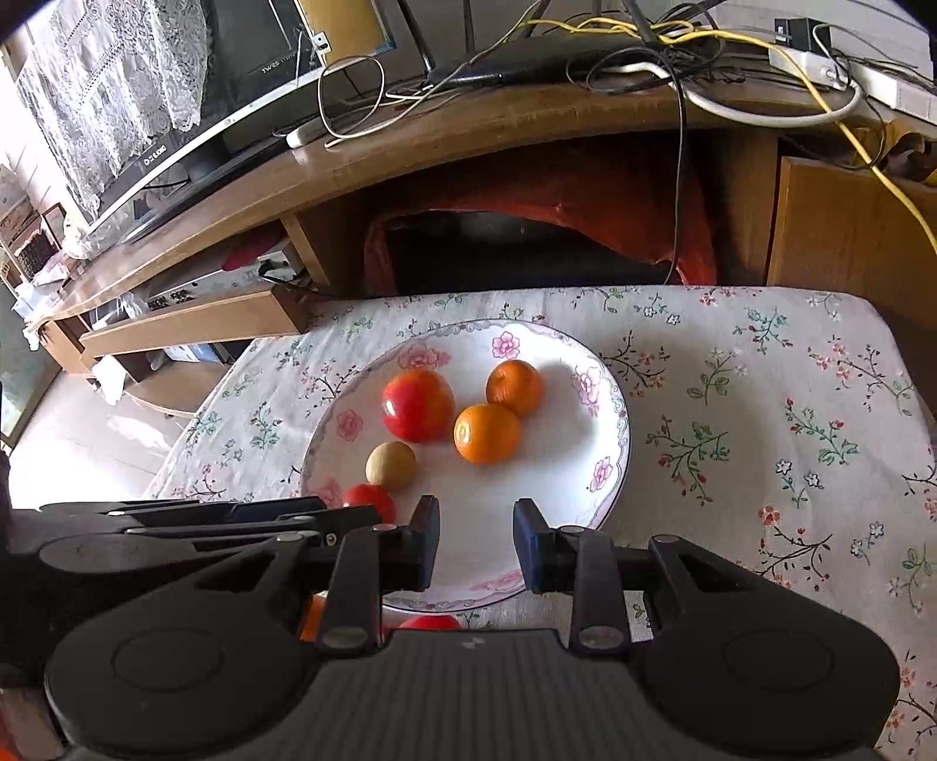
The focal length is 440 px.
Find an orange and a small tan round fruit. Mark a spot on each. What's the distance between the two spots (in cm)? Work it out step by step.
Orange: at (486, 432), depth ≈ 22.8 cm
Small tan round fruit: at (392, 463), depth ≈ 23.6 cm
Offset across the image ≈ 5.5 cm
Depth offset = 23.6 − 22.8 = 0.8 cm
Total distance = √(offset across the image² + depth offset²) = √(5.5² + 0.8²) = 5.6 cm
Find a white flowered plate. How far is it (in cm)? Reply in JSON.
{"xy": [571, 460], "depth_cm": 22.5}
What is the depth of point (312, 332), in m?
0.401
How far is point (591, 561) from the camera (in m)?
0.082
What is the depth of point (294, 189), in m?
0.303
